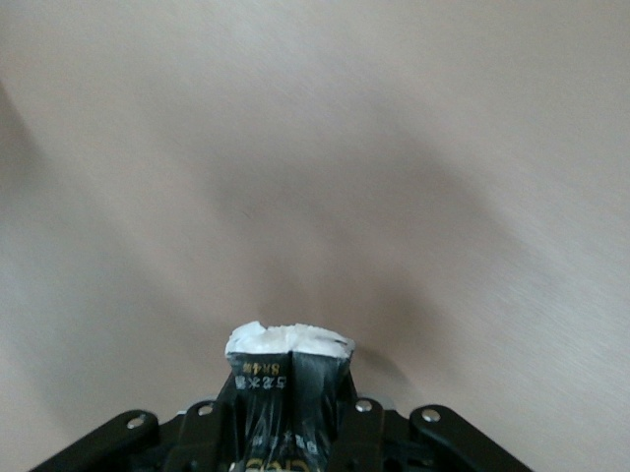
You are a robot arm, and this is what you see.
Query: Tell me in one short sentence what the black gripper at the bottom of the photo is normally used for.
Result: It is used for grasping and holding objects.
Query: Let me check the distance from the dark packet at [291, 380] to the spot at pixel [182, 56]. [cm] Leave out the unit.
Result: 16.5
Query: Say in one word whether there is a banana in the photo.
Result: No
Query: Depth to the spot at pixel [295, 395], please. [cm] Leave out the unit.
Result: 12.5
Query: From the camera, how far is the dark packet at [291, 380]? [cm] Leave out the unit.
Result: 12.5
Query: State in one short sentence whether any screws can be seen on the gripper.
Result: Yes, there are silver screws on the gripper.
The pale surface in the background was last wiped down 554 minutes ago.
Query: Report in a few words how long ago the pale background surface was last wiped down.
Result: 554 minutes ago
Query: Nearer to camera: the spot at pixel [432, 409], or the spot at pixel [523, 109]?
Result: spot at pixel [432, 409]
